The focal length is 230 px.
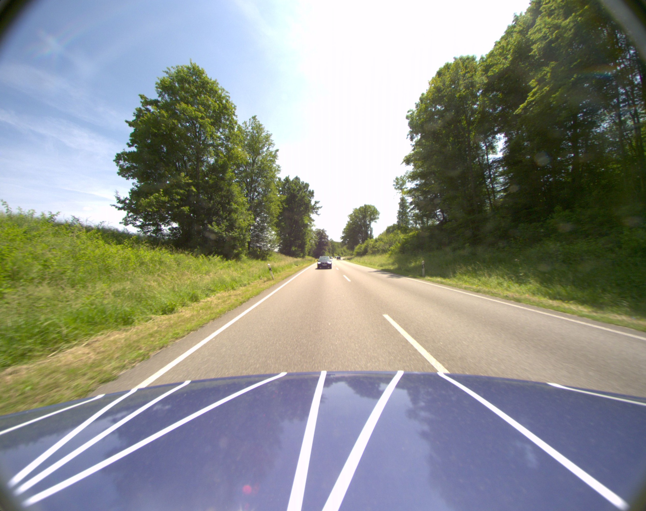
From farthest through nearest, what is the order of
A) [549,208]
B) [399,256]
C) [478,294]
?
1. [399,256]
2. [549,208]
3. [478,294]

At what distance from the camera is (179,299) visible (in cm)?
772

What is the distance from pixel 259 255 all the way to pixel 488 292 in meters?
26.2

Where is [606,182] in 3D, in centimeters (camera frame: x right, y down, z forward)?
(2179, -581, 1748)

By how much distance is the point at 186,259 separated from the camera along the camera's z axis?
14.2m

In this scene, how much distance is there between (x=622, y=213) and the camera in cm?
1075

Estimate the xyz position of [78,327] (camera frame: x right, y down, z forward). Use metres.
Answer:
(-4.94, 1.39, 4.55)

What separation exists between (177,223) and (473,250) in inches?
1088

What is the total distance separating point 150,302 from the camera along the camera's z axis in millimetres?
6937

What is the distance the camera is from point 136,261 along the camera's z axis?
1115cm

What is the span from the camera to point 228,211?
2297 cm

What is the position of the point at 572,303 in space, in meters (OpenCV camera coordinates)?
(7.89, 1.43, 7.21)

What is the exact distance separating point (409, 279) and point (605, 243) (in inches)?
342

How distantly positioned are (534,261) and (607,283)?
5724 mm

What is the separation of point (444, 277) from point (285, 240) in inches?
1883

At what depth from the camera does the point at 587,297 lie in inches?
279

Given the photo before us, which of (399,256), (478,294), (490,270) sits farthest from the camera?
(399,256)

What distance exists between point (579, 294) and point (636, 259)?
3.69 metres

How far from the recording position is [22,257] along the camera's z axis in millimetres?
7334

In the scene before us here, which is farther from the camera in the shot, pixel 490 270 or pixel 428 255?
pixel 428 255

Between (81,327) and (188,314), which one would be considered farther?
(188,314)

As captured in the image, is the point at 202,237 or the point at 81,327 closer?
the point at 81,327

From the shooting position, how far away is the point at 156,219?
52.1 feet
